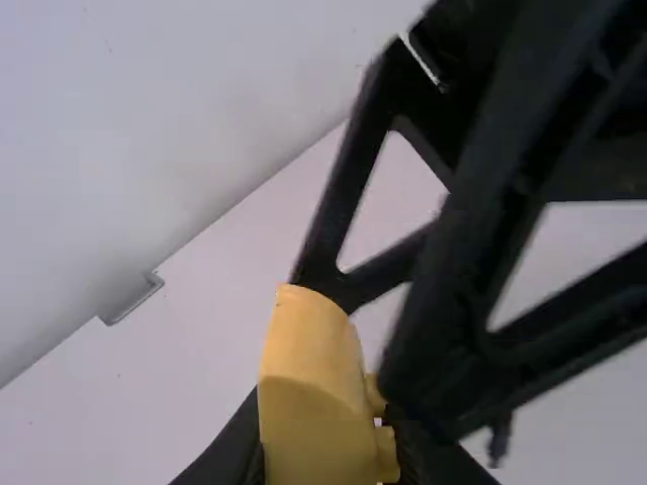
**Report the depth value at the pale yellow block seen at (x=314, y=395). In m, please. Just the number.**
0.063

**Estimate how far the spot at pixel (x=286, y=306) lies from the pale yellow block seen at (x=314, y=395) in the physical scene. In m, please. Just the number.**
0.021

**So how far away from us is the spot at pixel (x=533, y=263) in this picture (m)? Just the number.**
0.343

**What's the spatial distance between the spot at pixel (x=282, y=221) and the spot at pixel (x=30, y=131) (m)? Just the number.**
0.241

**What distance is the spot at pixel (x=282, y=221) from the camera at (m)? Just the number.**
0.451

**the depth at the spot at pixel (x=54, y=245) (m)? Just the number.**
0.365

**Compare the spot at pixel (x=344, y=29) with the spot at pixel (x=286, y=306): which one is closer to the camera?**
spot at pixel (x=286, y=306)

